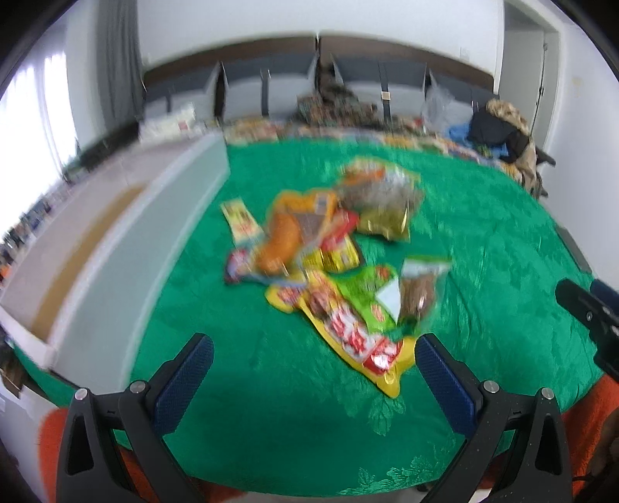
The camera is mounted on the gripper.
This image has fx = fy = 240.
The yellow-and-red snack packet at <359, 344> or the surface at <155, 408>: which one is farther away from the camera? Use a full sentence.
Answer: Of the yellow-and-red snack packet at <359, 344> and the surface at <155, 408>, the more remote from the camera is the yellow-and-red snack packet at <359, 344>.
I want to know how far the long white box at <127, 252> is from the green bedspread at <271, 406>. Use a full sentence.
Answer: As the crow flies, the long white box at <127, 252> to the green bedspread at <271, 406> is 20.4cm.
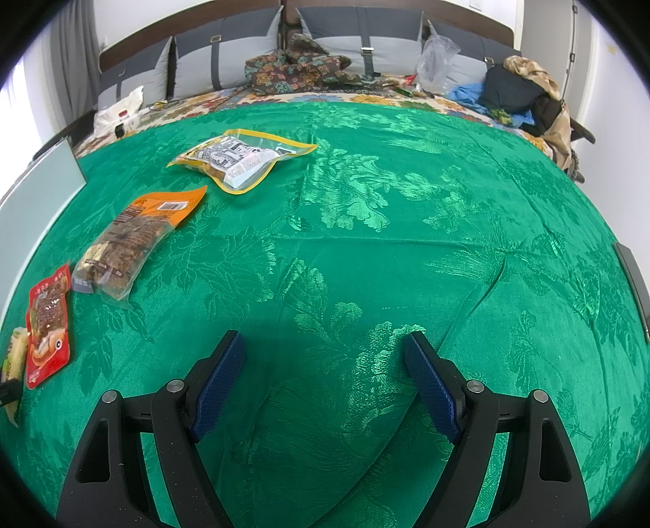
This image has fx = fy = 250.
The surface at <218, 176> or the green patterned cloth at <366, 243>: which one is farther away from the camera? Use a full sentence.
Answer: Of the surface at <218, 176> and the green patterned cloth at <366, 243>, the more remote from the camera is the surface at <218, 176>.
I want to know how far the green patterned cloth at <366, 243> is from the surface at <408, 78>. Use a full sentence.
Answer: As the crow flies, the green patterned cloth at <366, 243> to the surface at <408, 78> is 98.1cm.
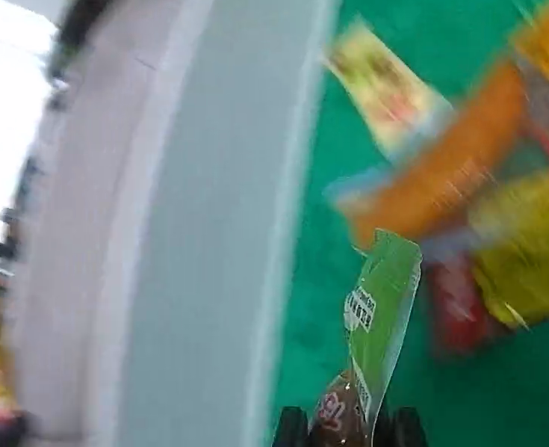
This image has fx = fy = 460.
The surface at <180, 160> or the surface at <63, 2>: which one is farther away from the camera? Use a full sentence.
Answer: Of the surface at <180, 160> and the surface at <63, 2>, the more remote from the camera is the surface at <63, 2>.
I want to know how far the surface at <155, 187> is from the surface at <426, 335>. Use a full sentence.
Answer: As the crow flies, the surface at <155, 187> to the surface at <426, 335> is 16.6cm.
